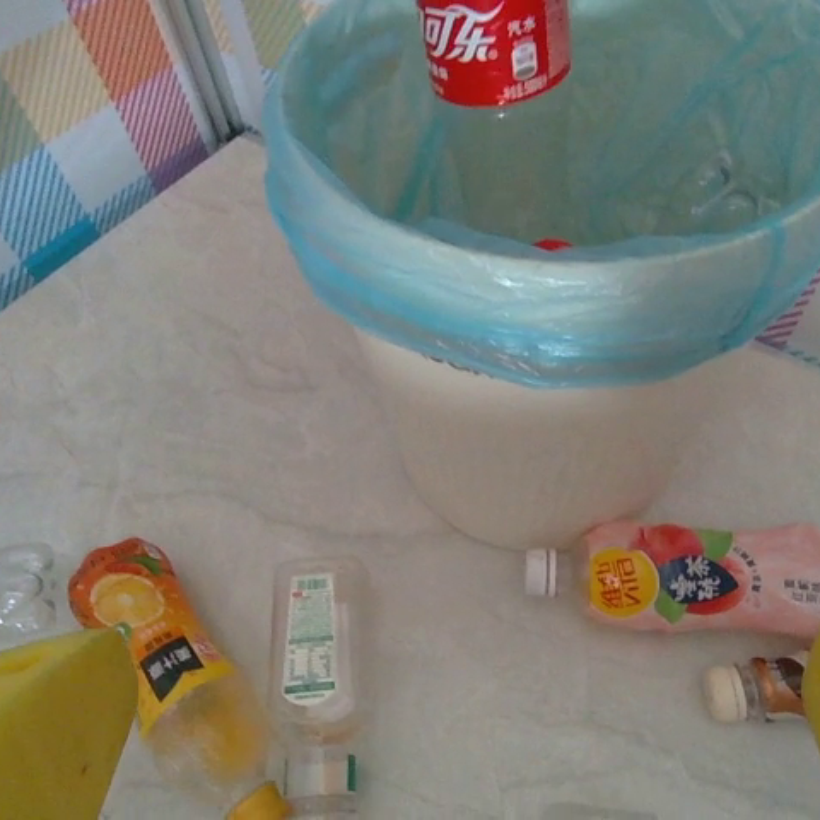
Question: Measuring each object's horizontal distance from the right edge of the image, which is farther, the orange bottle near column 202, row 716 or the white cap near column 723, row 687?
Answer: the orange bottle

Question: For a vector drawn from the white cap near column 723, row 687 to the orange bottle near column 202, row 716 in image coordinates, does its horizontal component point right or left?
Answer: left

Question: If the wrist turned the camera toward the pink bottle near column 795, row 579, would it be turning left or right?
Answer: right

